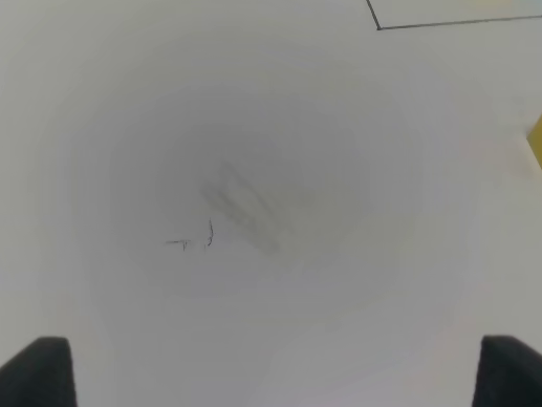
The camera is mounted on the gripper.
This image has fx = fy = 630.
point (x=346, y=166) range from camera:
43.8 centimetres
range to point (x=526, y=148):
45.9 centimetres
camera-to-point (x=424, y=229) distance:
41.2 centimetres
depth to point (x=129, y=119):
44.8 centimetres
